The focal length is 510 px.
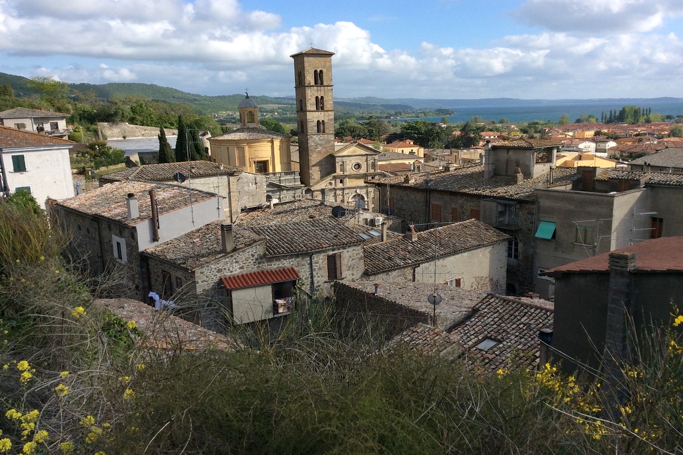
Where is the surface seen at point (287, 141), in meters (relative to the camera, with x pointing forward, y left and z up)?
(47.06, 4.95, 7.94)

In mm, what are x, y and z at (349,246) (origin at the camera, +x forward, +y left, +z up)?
(16469, -266, -614)

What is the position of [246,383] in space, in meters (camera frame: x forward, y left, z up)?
(4.33, 0.80, -1.32)

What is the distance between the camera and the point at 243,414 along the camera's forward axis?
161 inches

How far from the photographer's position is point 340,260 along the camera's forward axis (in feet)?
53.5

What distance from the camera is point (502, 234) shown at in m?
21.6

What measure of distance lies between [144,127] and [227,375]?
229 ft

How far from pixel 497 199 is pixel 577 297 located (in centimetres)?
1736

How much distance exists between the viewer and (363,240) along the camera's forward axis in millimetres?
16562

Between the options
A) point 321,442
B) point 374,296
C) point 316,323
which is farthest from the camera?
point 374,296

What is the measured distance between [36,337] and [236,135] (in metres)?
39.7

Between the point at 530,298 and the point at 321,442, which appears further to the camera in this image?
the point at 530,298

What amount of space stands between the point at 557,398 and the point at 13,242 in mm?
9282

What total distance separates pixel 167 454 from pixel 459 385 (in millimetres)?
2478

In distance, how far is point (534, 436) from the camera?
3939 mm

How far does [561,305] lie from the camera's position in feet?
29.6

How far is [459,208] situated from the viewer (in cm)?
2811

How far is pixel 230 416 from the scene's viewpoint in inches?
153

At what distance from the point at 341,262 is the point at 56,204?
13.4 meters

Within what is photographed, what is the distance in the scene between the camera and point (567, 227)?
22922mm

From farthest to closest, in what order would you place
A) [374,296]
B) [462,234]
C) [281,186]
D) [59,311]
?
[281,186] > [462,234] > [374,296] > [59,311]

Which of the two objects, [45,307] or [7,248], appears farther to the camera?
[7,248]

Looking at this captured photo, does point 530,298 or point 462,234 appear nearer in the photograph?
point 530,298
